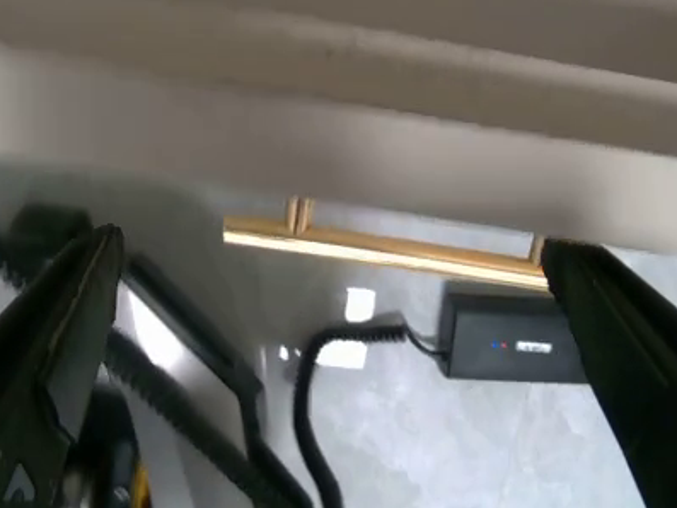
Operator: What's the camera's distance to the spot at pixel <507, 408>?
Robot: 68.0cm
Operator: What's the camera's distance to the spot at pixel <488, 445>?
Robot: 69.5cm
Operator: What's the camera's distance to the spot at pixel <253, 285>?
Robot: 62.2cm
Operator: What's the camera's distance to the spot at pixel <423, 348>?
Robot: 65.3cm
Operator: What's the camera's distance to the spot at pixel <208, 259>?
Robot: 61.1cm
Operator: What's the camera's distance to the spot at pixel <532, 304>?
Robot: 65.0cm
